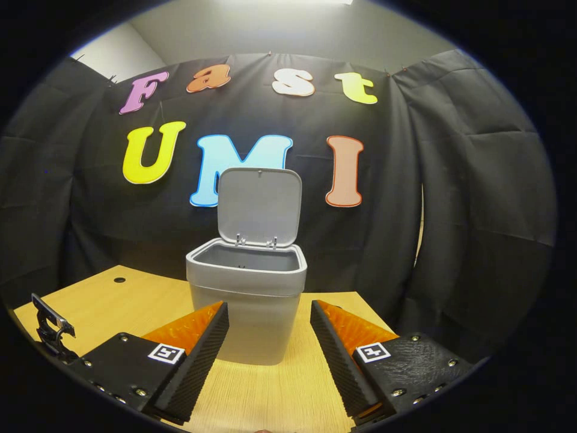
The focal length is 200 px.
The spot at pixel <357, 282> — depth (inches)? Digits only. 29.2
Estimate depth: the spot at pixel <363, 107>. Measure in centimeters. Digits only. 66.1
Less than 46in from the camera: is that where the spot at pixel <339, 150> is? yes
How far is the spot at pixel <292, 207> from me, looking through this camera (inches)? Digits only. 16.8
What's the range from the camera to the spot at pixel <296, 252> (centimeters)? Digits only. 40.5
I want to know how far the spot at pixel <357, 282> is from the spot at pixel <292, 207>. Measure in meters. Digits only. 0.548
